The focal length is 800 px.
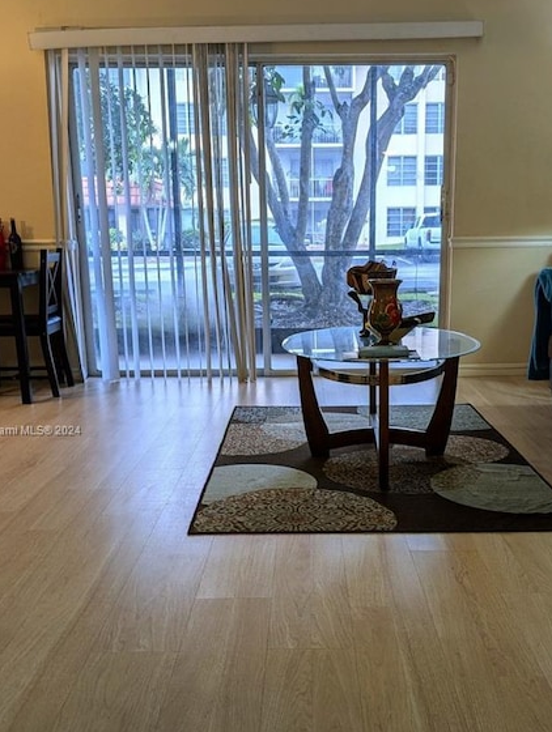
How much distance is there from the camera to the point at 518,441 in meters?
3.84

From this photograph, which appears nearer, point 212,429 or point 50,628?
point 50,628

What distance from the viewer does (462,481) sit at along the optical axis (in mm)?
3241

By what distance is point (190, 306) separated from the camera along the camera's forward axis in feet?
18.0

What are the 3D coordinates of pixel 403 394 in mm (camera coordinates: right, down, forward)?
(799, 178, 4956)

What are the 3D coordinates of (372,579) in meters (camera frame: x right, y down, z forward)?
(0.29, 0.66, 2.39)

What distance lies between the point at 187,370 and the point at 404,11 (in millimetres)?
2696

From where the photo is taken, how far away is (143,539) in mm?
2786

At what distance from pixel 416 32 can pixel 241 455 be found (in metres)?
3.04

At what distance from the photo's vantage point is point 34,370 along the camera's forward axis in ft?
18.6

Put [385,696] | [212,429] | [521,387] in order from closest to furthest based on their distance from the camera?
1. [385,696]
2. [212,429]
3. [521,387]

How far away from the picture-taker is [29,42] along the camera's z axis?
210 inches

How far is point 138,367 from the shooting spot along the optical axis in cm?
556

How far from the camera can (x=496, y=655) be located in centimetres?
193

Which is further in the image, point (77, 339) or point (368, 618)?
point (77, 339)

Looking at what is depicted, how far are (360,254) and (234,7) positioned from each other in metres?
1.72

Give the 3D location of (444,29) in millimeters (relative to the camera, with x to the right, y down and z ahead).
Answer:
(1054, -2091, 5107)

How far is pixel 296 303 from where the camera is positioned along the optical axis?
18.4ft

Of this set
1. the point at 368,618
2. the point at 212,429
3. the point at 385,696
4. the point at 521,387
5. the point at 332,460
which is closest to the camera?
the point at 385,696

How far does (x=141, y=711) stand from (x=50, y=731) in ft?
0.64

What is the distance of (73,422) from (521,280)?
10.1 feet

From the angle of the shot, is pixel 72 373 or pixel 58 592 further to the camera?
pixel 72 373

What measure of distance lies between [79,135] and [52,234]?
2.19 feet
